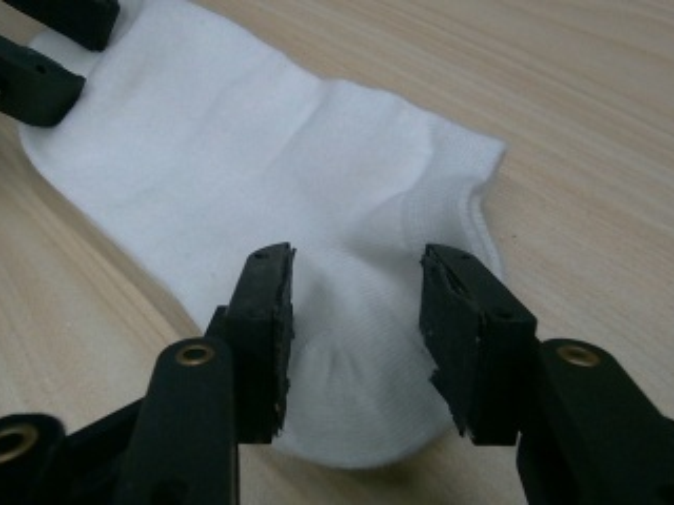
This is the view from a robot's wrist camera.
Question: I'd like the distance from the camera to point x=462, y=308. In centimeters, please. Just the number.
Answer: 7.5

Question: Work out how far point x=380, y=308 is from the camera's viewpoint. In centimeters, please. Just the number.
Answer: 9.7

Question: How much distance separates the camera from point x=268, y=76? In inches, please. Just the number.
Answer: 5.8

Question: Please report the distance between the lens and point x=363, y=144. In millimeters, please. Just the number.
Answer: 120

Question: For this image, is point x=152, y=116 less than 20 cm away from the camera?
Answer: Yes

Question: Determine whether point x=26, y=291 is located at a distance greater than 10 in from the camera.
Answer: No

